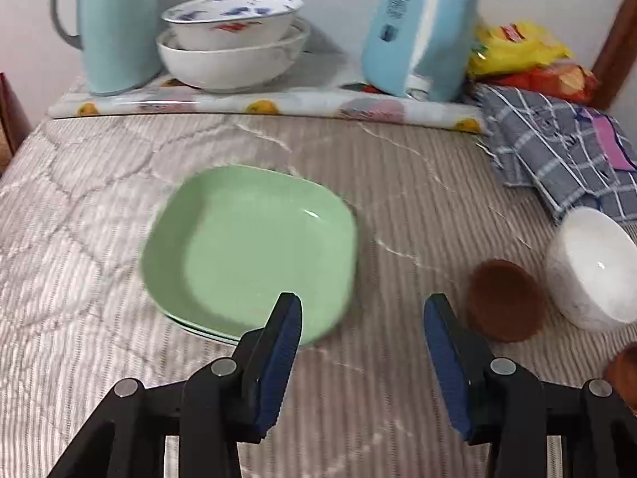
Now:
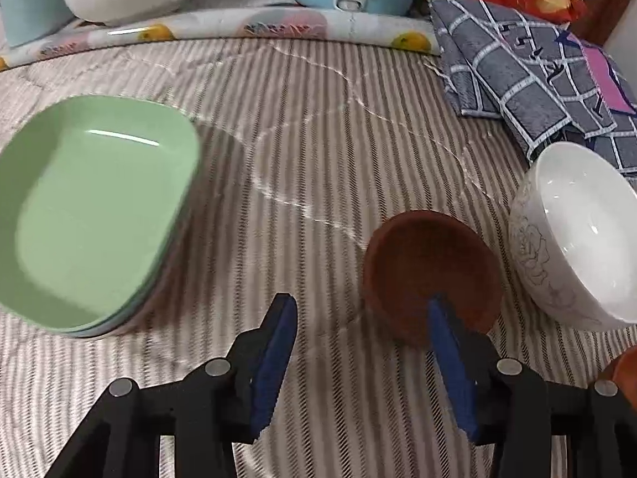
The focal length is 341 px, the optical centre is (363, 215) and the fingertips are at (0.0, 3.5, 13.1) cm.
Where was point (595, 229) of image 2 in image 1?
[603, 265]
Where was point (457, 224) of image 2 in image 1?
[517, 268]
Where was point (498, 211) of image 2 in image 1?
[536, 257]
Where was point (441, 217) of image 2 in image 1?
[506, 263]
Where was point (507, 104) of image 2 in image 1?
[540, 179]
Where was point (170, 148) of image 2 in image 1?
[323, 216]
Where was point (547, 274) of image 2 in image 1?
[571, 298]
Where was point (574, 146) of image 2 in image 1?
[587, 210]
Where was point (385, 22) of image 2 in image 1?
[448, 110]
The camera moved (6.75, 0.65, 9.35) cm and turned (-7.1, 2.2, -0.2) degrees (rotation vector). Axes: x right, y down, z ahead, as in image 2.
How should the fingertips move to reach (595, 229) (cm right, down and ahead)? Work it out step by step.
Match in image 1: (603, 265)
Lens distortion: too large to triangulate
Estimated depth ≈ 20.0 cm
Right of the camera ≈ 16.5 cm
Down from the camera ≈ 1.0 cm
From the fingertips = (right, down, depth) - fingertips = (16.5, 1.0, 20.0) - (0.0, 3.5, 13.1) = (16.5, -2.5, 6.9) cm
Is that point where the fingertips would close? no
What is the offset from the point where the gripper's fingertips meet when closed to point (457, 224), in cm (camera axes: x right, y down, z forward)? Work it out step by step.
Match in image 1: (517, 268)
Lens distortion: too large to triangulate
Estimated depth ≈ 17.3 cm
Right of the camera = (x - centre x) × depth / focal length = (457 - 363) × 17.3 / 341 = 4.8 cm
Down from the camera = (y - centre y) × depth / focal length = (224 - 215) × 17.3 / 341 = 0.5 cm
From the fingertips = (right, down, depth) - fingertips = (4.8, 0.5, 17.3) - (0.0, 3.5, 13.1) = (4.8, -3.0, 4.2) cm
Is that point where the fingertips would close? no
